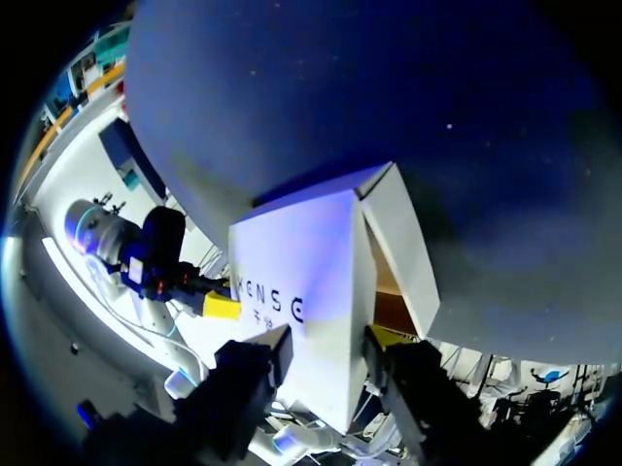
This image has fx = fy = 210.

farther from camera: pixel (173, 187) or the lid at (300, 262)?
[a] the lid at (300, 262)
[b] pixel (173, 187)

b

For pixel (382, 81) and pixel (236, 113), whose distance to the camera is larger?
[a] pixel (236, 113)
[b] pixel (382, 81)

a

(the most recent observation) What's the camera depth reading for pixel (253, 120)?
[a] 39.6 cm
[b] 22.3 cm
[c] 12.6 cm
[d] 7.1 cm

c

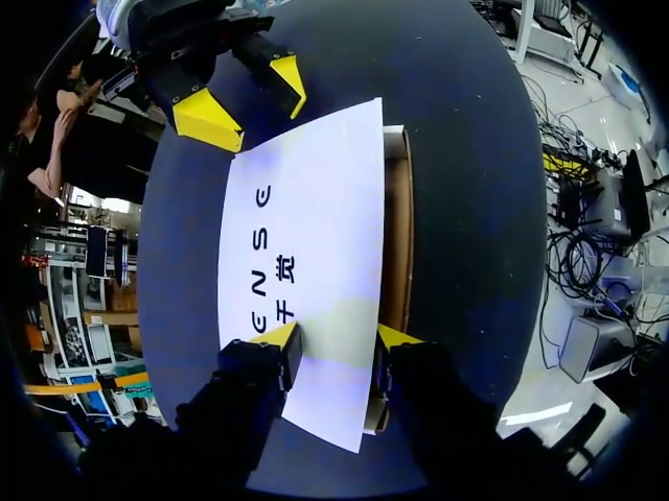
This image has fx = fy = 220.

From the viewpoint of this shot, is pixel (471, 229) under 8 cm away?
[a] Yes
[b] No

b

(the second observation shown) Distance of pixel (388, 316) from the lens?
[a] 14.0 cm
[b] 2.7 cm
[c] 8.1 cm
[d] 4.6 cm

a

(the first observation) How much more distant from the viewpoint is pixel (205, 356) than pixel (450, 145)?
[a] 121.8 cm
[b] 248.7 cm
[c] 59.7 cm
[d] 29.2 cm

b

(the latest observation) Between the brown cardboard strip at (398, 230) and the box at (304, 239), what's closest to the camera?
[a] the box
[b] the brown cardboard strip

a

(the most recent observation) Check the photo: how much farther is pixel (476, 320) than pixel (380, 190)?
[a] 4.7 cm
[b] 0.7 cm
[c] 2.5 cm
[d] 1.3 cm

c

